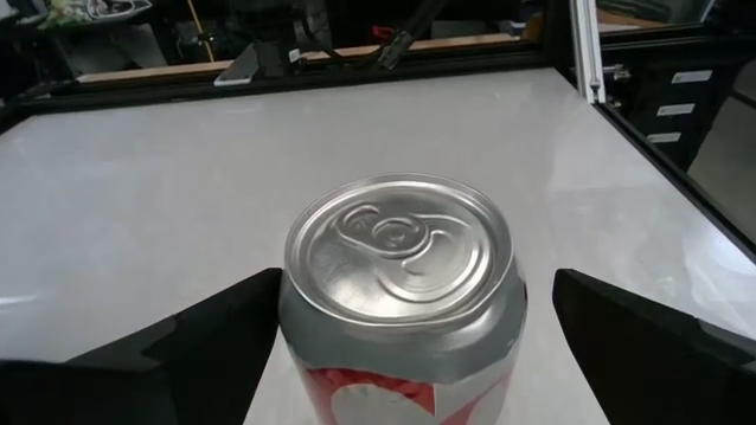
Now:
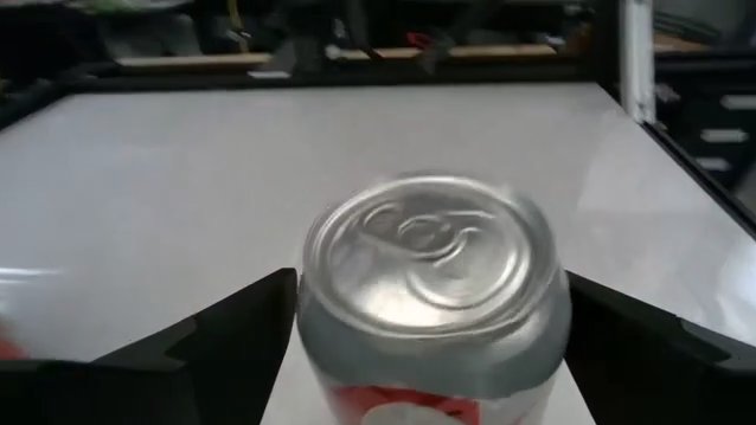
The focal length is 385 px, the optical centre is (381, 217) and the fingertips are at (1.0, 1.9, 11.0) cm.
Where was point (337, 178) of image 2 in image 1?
[306, 180]
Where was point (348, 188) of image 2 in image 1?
[318, 190]
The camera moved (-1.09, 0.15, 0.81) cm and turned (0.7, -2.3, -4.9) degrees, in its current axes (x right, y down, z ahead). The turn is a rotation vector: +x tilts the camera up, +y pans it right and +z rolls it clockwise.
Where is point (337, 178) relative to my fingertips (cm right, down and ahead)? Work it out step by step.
Match in image 1: (306, 180)
Lens distortion: small, but the point shifts too little to triangulate reliably
Depth by eye: about 34.4 cm
Right of the camera = (x - centre x) * depth / focal length = (337 - 381) * 34.4 / 385 = -3.9 cm
Down from the camera = (y - centre y) * depth / focal length = (178 - 217) * 34.4 / 385 = -3.5 cm
Offset = (right, down, depth) - fingertips = (-3.9, -3.5, 34.4) - (1.0, 1.9, 11.0) = (-4.9, -5.4, 23.4) cm
Between the fingers? no
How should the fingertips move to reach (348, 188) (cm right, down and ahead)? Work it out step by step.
Match in image 1: (318, 190)
Lens distortion: small
With the camera's turn undone = (318, 190) rotated by (-0.7, 2.3, 4.9) degrees = (336, 190)
Disparity in x = 336 - 348 = -12 px
Pixels from centre = 336 - 381 = -45 px
Depth = (focal length * move right - pixels from centre * move ahead) / disparity = (385 * (-1.09) - (-45) * 0.81) / (-12) = (-419.65 - (-36.45)) / (-12) = -383.2 / (-12) = 31.9 cm
Right of the camera = (x - centre x) * depth / focal length = (348 - 381) * 31.9 / 385 = -2.7 cm
Down from the camera = (y - centre y) * depth / focal length = (188 - 217) * 31.9 / 385 = -2.4 cm
Offset = (right, down, depth) - fingertips = (-2.7, -2.4, 31.9) - (1.0, 1.9, 11.0) = (-3.7, -4.3, 20.9) cm
Between the fingers? no
